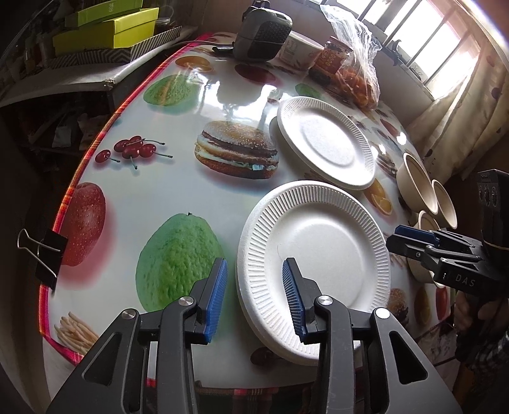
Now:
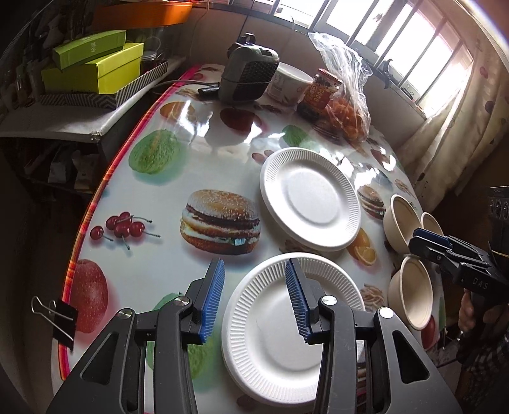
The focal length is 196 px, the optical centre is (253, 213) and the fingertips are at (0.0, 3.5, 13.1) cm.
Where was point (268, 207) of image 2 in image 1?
[286, 139]
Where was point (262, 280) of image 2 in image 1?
[281, 204]
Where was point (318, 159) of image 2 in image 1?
[332, 110]
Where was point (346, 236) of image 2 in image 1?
[363, 180]
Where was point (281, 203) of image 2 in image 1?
[299, 140]
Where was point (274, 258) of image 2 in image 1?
[293, 182]
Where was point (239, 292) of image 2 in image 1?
[254, 219]
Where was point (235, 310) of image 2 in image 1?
[252, 239]
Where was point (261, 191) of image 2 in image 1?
[278, 126]
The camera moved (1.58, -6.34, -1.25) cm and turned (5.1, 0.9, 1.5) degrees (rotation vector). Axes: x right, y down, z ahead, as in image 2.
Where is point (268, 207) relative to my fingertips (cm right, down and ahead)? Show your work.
Same point in image 1: (286, 139)
Lens distortion: too large to triangulate
Depth by eye ≈ 24.2 cm
Right of the camera = (x − centre x) × depth ÷ focal length = (268 − 253) × 24.2 ÷ 196 = 1.9 cm
Down from the camera = (y − centre y) × depth ÷ focal length = (207 − 213) × 24.2 ÷ 196 = -0.7 cm
From the fingertips = (right, down, depth) − fingertips = (1.9, -0.7, 24.2) − (0.0, 3.5, 13.1) = (1.9, -4.2, 11.1) cm
Between the fingers? no
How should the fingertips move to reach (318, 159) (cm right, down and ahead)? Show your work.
Same point in image 1: (332, 110)
Lens distortion: too large to triangulate
Depth by eye ≈ 31.9 cm
Right of the camera ≈ 11.5 cm
Down from the camera ≈ -9.6 cm
From the fingertips = (right, down, depth) − fingertips = (11.5, -9.6, 31.9) − (0.0, 3.5, 13.1) = (11.5, -13.1, 18.8) cm
Between the fingers? no
